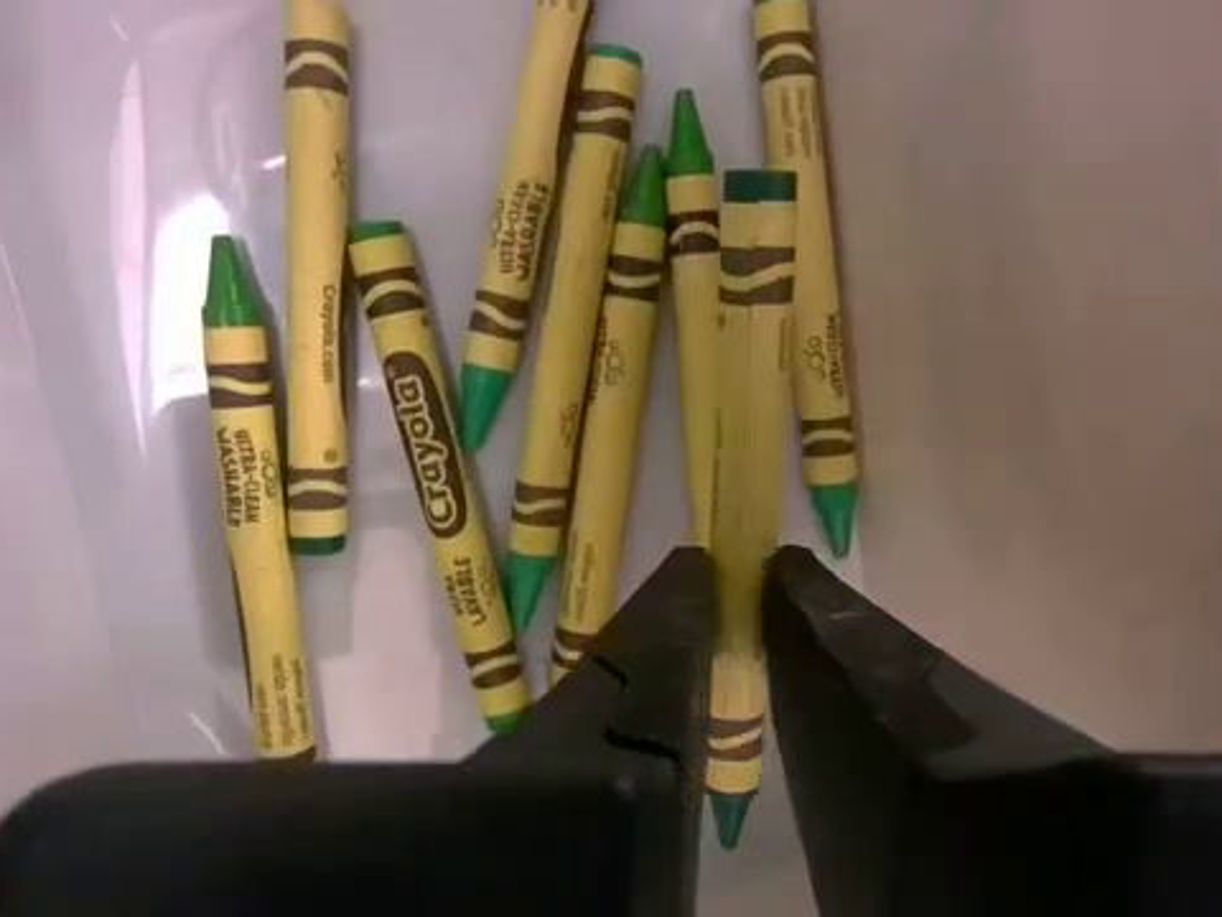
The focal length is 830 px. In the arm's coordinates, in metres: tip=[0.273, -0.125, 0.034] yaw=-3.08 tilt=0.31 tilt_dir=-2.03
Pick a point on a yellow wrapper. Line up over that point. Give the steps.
Yellow wrapper: pixel (752, 485)
Going straight down, the gripper lands at: (704, 545)
Offset right in the image ≈ -0.002 m
Offset up in the image ≈ 0.015 m
Image right, in the arm's axes = (cos(yaw), sin(yaw)) = (cos(-3.08), sin(-3.08)) = (-0.998, -0.062)
Image up, in the arm's axes = (-sin(yaw), cos(yaw)) = (0.062, -0.998)
Move = offset right · image right + offset up · image up = -0.002 · (-0.998, -0.062) + 0.015 · (0.062, -0.998) = (0.003, -0.015) m
New position = tip + move = (0.273, -0.125) + (0.003, -0.015) = (0.276, -0.140) m
Length of the move = √(0.003² + (-0.015)²) = 0.015 m
Lined up before moving (within 0.02 m)? 0.015 < 0.02, so yes
